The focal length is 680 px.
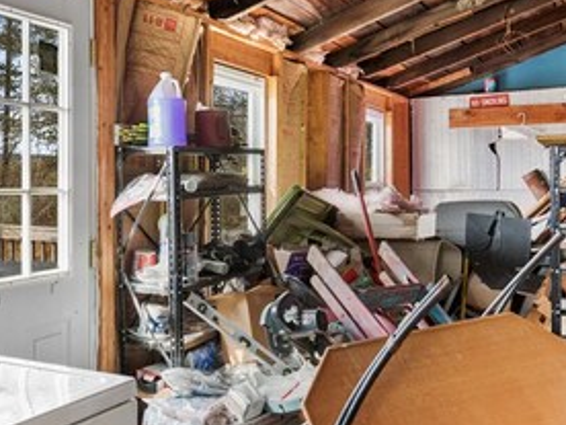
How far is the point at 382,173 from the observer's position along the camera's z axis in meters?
6.81

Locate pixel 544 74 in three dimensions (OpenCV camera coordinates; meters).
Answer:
(2.60, -1.38, 6.96)

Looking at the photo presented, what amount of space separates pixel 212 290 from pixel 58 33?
1361 millimetres

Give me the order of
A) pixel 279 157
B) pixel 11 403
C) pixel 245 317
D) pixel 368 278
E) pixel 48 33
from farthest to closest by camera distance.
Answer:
pixel 279 157 → pixel 368 278 → pixel 245 317 → pixel 48 33 → pixel 11 403

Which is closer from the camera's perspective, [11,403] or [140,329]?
[11,403]

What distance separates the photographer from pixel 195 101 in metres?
3.40

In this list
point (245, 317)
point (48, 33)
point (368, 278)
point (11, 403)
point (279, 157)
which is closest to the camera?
point (11, 403)

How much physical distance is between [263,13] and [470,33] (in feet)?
7.30

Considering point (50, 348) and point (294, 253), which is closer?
point (50, 348)

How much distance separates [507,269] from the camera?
12.8ft

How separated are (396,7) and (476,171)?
3.32 metres

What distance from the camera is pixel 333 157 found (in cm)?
510

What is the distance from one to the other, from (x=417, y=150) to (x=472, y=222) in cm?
333

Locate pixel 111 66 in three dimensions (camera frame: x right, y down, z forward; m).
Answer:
(-0.72, -0.61, 2.81)

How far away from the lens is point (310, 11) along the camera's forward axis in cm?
416

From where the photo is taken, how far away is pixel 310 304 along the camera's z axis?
301cm

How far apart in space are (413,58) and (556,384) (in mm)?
4686

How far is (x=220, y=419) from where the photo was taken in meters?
2.23

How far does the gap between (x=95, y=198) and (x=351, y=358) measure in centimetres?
186

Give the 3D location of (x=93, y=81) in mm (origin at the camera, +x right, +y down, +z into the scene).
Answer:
(-780, -538, 2733)

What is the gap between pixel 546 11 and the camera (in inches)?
228

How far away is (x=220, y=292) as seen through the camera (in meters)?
3.29

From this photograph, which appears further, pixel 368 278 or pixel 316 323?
pixel 368 278
